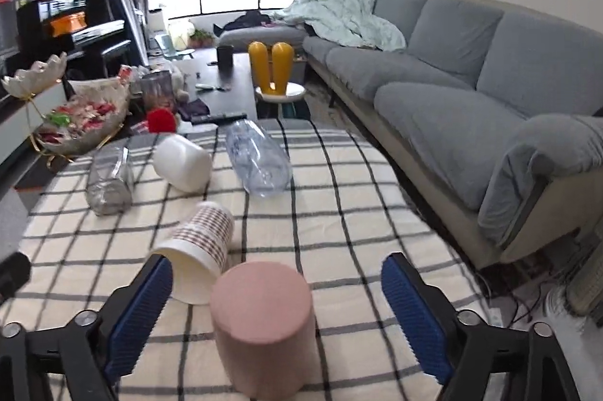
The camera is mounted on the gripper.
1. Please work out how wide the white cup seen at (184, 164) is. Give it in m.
~0.065 metres.
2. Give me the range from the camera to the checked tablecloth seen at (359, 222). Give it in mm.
~353 millimetres.
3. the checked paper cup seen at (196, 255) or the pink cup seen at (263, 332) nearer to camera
The pink cup.
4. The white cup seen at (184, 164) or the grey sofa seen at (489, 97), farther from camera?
The grey sofa.
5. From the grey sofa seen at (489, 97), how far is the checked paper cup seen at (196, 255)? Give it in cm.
~139.4 centimetres.
